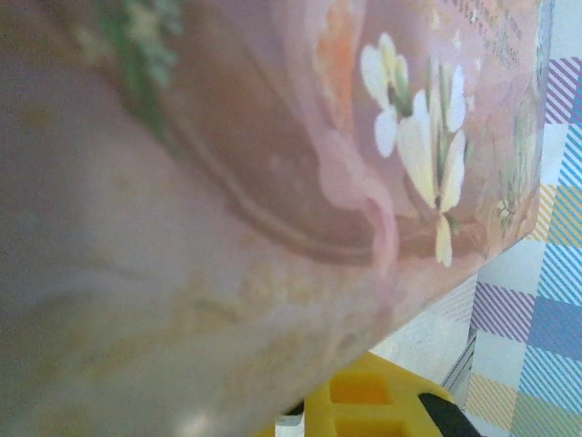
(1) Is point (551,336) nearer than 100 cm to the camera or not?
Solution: Yes.
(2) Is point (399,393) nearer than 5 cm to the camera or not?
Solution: No.
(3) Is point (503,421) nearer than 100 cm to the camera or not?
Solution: Yes.
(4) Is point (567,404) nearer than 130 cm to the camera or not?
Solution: Yes.
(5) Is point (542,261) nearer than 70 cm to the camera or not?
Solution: Yes.
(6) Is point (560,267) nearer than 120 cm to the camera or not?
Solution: Yes.
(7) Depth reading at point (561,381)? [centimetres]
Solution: 55.9 cm.
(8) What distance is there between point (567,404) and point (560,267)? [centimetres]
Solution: 22.3 cm.
